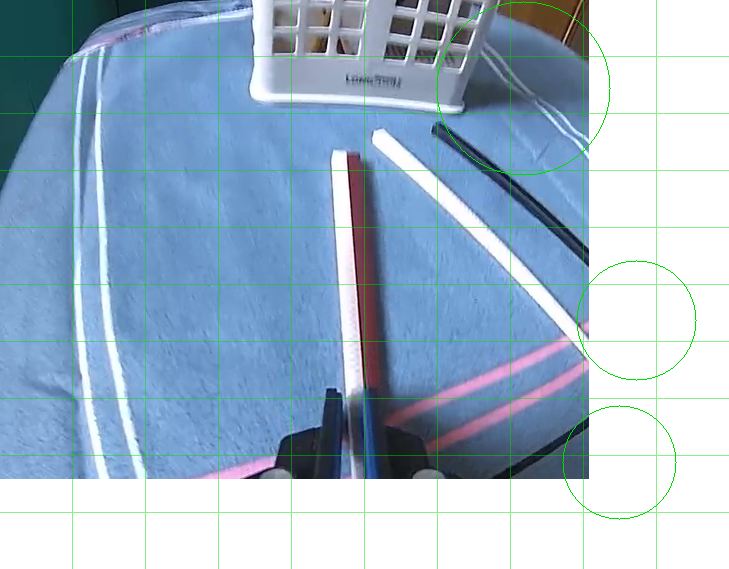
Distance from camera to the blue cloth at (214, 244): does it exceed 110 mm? yep
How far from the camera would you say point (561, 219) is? 194 mm
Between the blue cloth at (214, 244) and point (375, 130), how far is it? 118 mm
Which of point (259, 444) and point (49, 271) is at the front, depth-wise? point (259, 444)
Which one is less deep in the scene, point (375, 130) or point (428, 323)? point (428, 323)
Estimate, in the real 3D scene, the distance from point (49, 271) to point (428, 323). 163 mm
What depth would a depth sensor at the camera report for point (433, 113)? 246 mm
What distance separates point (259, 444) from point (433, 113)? 218 mm
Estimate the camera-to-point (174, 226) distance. 179 mm
